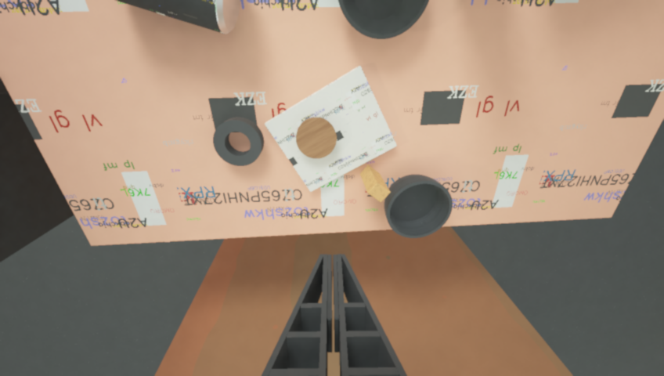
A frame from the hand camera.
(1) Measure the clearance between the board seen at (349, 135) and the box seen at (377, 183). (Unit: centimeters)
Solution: Roughly 0.8 centimetres
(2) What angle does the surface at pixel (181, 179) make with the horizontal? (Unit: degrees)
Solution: Roughly 0°
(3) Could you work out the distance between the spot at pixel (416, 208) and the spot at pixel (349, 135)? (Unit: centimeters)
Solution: Roughly 16.2 centimetres
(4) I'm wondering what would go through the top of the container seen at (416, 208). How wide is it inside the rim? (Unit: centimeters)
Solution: Roughly 8.6 centimetres
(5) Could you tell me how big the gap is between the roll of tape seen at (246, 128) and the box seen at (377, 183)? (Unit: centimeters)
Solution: Roughly 14.1 centimetres
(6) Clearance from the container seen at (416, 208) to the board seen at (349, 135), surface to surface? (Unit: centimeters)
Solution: Roughly 4.8 centimetres
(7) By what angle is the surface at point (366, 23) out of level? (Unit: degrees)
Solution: Roughly 51°
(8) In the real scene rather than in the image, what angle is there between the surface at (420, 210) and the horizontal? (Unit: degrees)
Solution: Roughly 0°
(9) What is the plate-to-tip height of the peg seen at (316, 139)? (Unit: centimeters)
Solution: Roughly 1.1 centimetres
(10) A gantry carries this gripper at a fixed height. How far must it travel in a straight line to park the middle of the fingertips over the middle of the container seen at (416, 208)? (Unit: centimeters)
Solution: Roughly 17.2 centimetres
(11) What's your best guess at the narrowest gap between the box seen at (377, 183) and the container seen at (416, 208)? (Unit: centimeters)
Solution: Roughly 2.1 centimetres
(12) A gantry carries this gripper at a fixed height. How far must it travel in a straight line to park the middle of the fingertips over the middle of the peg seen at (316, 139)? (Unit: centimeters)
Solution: Roughly 0.7 centimetres
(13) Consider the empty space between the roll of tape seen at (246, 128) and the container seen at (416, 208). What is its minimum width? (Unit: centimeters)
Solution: Roughly 18.6 centimetres
